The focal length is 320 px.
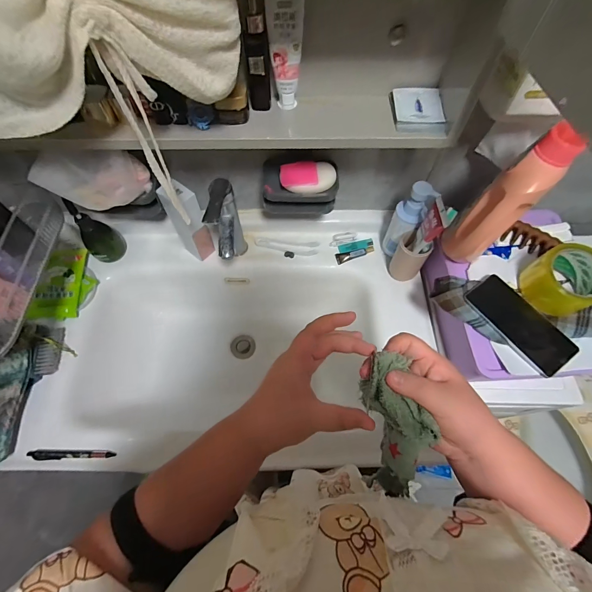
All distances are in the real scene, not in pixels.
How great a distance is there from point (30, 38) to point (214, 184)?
30.0 cm

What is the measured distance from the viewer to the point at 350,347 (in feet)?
0.94

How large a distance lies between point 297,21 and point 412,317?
0.51 meters

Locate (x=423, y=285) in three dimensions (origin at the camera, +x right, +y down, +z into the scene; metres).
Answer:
(0.266, -0.022, 0.656)

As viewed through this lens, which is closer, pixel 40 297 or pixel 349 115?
pixel 349 115

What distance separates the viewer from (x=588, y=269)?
1.624 feet

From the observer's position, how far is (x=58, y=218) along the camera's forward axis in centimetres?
53.4

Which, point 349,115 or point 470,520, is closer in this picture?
point 470,520

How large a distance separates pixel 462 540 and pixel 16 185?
2.399ft

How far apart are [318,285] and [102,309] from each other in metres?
0.46

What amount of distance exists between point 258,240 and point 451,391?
0.53m

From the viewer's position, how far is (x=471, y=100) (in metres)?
0.37

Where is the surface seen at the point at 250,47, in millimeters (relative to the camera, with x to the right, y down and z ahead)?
(-55, -300, 382)

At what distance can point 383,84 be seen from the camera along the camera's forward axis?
0.45 m

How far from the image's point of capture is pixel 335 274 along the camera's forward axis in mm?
687

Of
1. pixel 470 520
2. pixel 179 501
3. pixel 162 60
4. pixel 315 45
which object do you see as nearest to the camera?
pixel 470 520

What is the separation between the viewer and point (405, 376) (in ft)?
0.86

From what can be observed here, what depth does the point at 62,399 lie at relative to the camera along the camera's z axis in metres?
0.57

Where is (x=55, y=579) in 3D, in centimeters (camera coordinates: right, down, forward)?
(-15.5, 18.3, 20.3)

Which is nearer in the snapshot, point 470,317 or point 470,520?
point 470,520

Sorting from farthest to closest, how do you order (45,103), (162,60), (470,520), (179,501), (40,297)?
(40,297)
(45,103)
(162,60)
(179,501)
(470,520)

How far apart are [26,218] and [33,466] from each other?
41.0cm

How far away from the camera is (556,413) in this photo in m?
0.97
